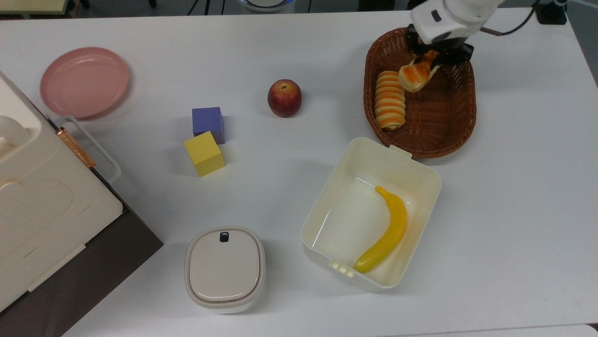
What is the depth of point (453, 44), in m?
0.750
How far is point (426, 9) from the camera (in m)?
0.690
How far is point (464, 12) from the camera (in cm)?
65.5
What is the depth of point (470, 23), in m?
0.672
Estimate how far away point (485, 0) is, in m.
0.616
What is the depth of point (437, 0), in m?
0.687
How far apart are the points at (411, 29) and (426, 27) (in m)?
0.128
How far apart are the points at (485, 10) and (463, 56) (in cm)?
16.8
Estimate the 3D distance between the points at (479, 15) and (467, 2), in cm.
3.4
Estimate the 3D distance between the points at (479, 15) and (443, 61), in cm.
20.1
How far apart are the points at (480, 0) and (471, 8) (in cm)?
2.4
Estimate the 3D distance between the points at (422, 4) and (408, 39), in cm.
12.9
